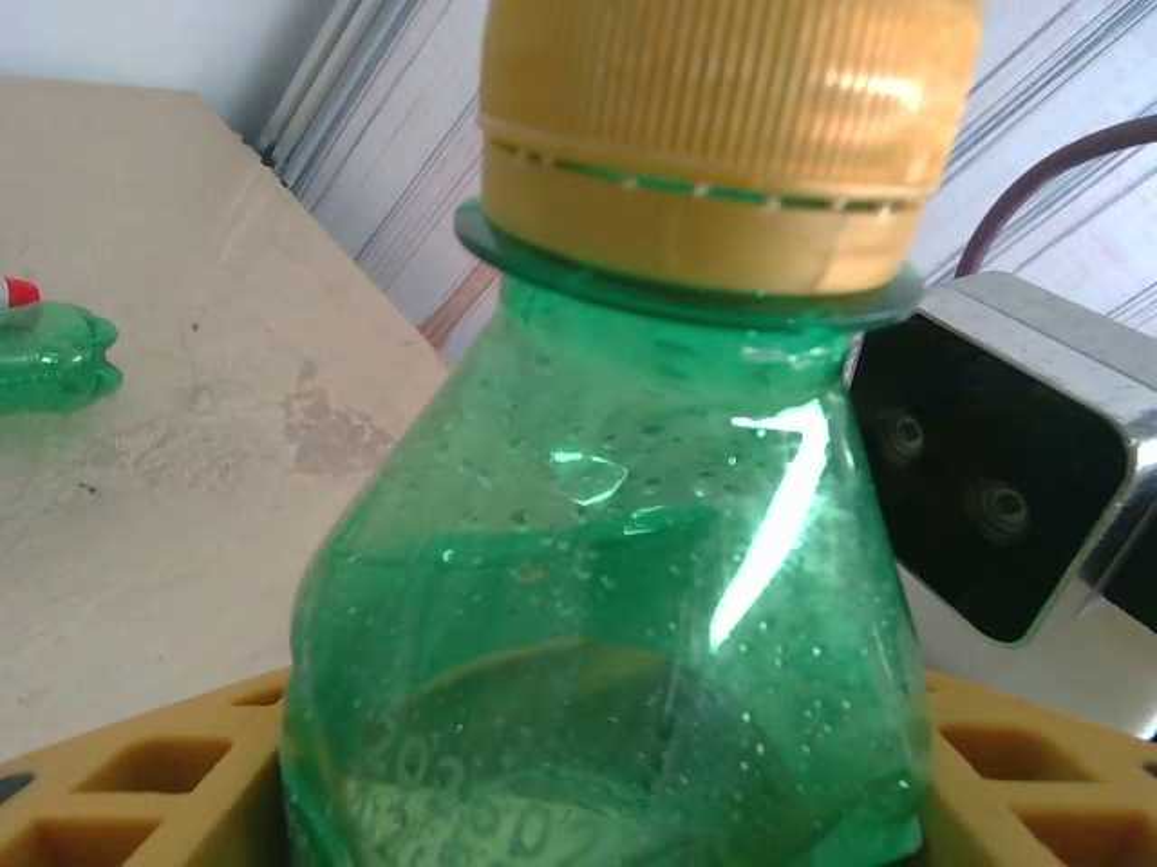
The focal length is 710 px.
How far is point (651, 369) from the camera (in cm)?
6.2
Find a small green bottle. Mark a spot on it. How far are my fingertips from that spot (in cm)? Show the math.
Where the fingertips would meet: pixel (577, 685), depth ≈ 9.4 cm
Small green bottle: pixel (46, 353), depth ≈ 36.5 cm
Ahead = object depth - fingertip depth = 36.5 - 9.4 = 27.1 cm
Right of the fingertips ≈ -27.6 cm
Down from the fingertips ≈ -7.4 cm
Straight-line distance = √(ahead² + right² + down²) = √(27.1² + (-27.6)² + (-7.4)²) = 39.4 cm
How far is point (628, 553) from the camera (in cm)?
6.1
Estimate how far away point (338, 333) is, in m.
0.622
